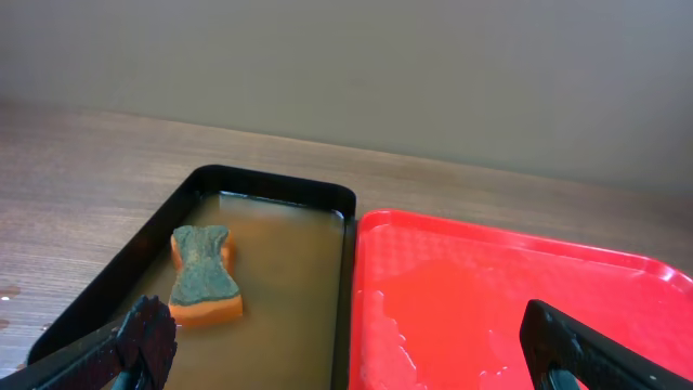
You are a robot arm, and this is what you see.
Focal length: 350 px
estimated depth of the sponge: 260 mm.
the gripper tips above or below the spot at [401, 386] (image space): Above.
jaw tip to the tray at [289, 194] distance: 337 mm.
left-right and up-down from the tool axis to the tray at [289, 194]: 69 mm to the left; 113 mm down.
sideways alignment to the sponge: 104 mm to the left.
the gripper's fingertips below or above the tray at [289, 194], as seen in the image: Below.
